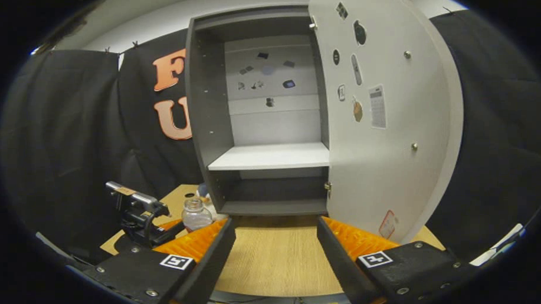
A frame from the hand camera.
Seen from the camera, the surface at (161, 192) lies further off than the surface at (198, 20) by about 43.5 cm.
Checking the surface at (143, 146) against the surface at (170, 255), the farther from the camera turns out to be the surface at (143, 146).
The picture puts the surface at (186, 241) at a depth of 9.3 cm.
From the look of it, the surface at (176, 210) is 44.8 cm from the camera.
